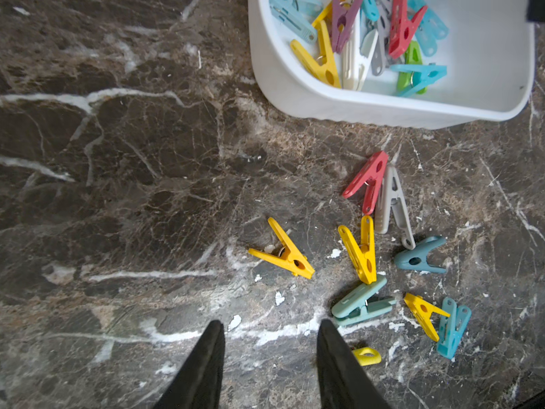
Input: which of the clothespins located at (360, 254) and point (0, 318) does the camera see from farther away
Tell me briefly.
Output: The clothespins located at (360, 254) lies farther out.
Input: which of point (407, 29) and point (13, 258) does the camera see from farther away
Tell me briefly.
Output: Point (407, 29) lies farther out.
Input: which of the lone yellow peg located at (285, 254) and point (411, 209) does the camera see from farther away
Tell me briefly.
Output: Point (411, 209) lies farther out.
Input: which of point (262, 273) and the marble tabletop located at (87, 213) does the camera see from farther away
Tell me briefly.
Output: Point (262, 273) lies farther out.
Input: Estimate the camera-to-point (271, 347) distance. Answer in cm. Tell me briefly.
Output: Its depth is about 18.6 cm.
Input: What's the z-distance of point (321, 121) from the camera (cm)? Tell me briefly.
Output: 20.3 cm from the camera.
